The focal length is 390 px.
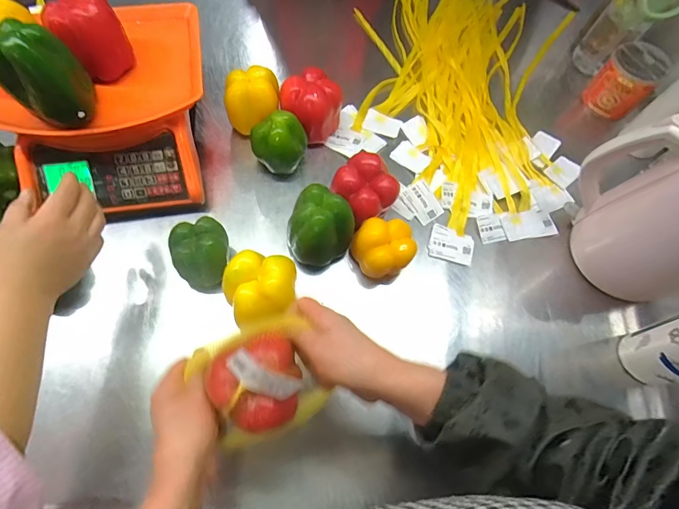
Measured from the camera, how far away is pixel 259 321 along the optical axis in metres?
0.440

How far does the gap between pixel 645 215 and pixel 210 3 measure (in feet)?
2.637

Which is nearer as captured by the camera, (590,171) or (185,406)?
(185,406)

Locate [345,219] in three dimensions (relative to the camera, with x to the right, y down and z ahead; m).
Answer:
(0.007, -0.045, 0.496)

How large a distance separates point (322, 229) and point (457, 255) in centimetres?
21.6

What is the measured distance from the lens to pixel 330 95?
1.908 feet

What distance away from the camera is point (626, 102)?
0.672 meters

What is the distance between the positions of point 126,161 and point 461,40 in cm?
62.7

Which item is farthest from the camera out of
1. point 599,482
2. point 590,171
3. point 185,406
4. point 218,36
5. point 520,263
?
point 218,36

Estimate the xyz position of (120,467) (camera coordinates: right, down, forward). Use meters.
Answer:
(-0.255, 0.247, 0.438)

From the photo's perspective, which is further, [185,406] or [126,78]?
[126,78]

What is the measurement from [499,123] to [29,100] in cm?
67.6

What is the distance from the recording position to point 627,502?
281 mm

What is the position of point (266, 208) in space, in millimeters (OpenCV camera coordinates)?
(-112, -70, 589)

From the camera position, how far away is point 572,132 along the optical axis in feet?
2.584

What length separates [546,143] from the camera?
2.218 ft

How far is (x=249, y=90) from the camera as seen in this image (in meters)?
0.561

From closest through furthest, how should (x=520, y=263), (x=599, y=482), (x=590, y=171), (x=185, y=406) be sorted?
(x=599, y=482) < (x=185, y=406) < (x=590, y=171) < (x=520, y=263)

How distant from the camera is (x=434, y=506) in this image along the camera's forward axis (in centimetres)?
27.9

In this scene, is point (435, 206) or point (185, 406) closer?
point (185, 406)

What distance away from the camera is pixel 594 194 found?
56.4cm

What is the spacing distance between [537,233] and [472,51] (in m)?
0.365

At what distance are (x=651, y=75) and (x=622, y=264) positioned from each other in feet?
1.000
